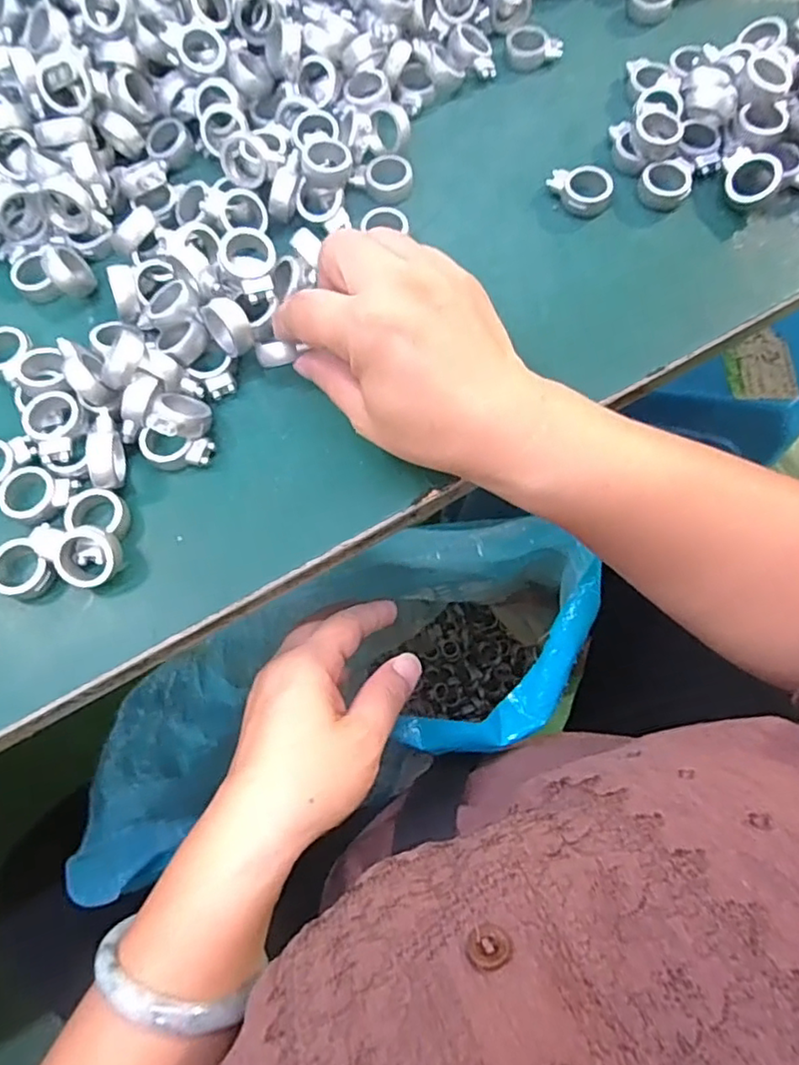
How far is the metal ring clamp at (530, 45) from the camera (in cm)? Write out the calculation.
Opposite edges: (505, 48), (563, 48)
Real size ≈ 3.5 cm
Apparent size = 563 − 505 = 58 px
Focal length ≈ 610 px
Depth = focal length × real size ÷ apparent size = 610 × 3.5 ÷ 58 = 36.8 cm
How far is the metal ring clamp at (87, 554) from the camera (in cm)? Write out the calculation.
Opposite edges: (53, 559), (123, 559)
Real size ≈ 3.1 cm
Apparent size = 123 − 53 = 70 px
Depth = focal length × real size ÷ apparent size = 610 × 3.1 ÷ 70 = 27.0 cm
